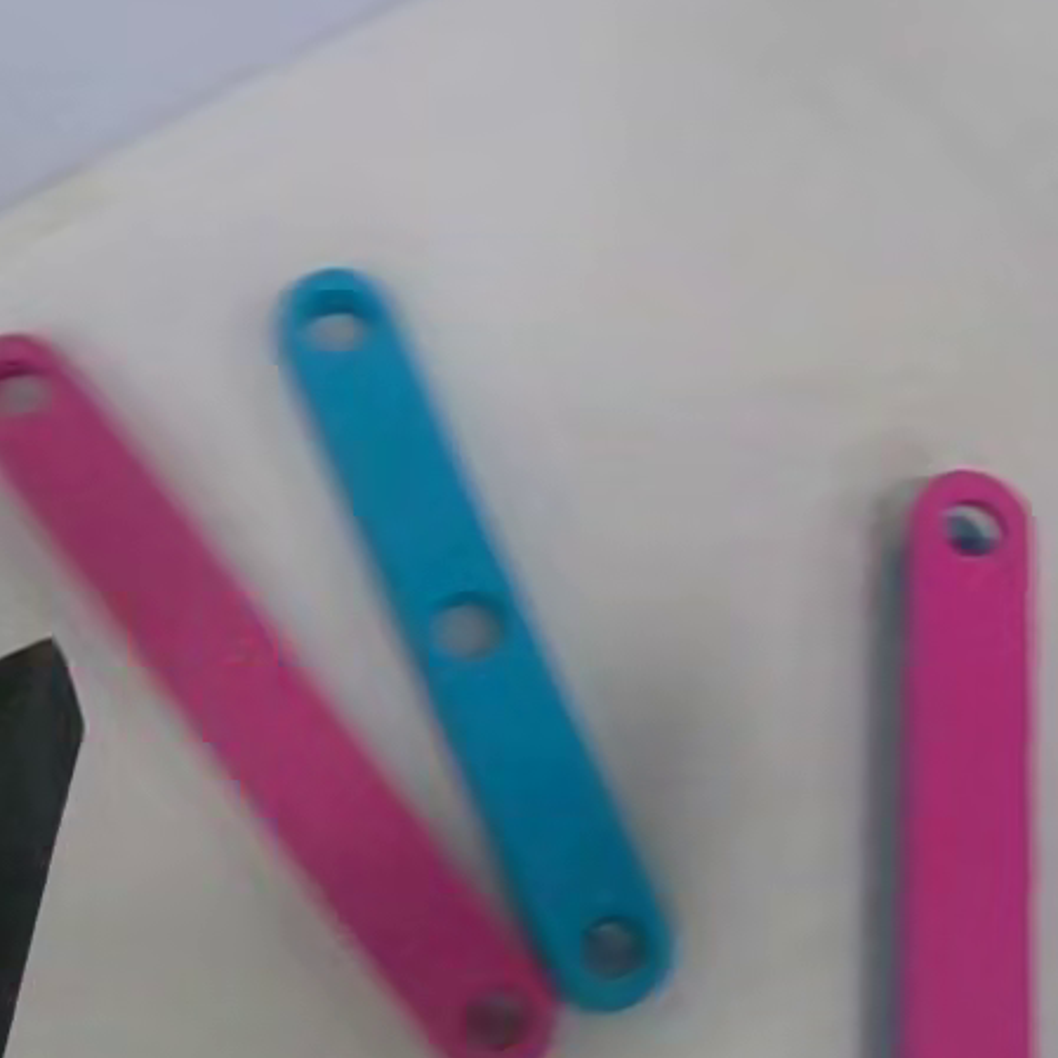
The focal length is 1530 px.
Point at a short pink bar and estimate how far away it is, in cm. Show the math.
Position in the image: (250, 703)
Endpoints: (202, 746), (303, 668)
Apparent size = √((303 − 202)² + (746 − 668)²) = 128 px
Actual size ≈ 1.8 cm
Distance = focal length × actual size / apparent size = 1530 × 1.8 / 128 = 21.5 cm
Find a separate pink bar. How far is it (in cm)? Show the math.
Position in the image: (964, 915)
Endpoints: (894, 917), (1033, 917)
Apparent size = 1033 − 894 = 139 px
Actual size ≈ 2.1 cm
Distance = focal length × actual size / apparent size = 1530 × 2.1 / 139 = 23.1 cm
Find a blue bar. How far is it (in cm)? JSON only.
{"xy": [467, 630], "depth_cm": 22.8}
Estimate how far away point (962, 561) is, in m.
0.237
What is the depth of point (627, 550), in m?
0.237
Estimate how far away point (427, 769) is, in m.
0.223
